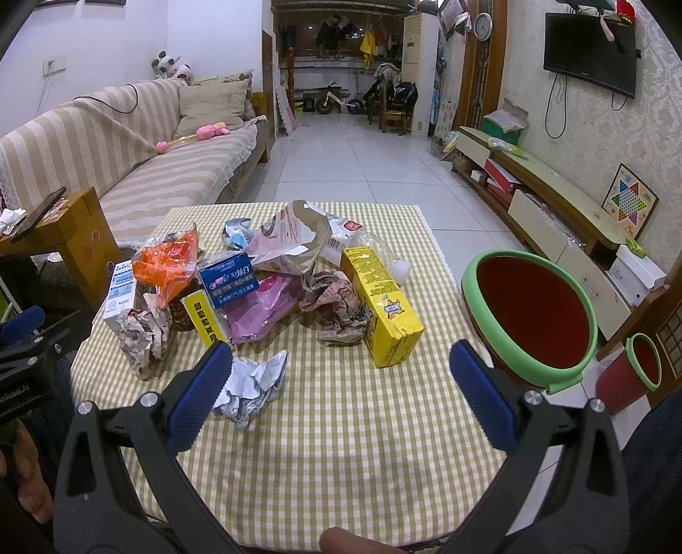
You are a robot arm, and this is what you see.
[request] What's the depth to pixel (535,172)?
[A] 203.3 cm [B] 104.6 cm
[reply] B
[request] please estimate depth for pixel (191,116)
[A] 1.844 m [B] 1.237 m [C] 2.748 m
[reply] B
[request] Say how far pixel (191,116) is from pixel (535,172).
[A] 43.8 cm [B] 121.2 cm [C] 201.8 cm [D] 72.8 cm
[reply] C
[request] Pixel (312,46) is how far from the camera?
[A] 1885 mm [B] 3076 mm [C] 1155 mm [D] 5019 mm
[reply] B
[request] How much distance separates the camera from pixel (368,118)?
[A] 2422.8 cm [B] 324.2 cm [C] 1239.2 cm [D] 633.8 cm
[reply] B
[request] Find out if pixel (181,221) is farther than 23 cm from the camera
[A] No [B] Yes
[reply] B
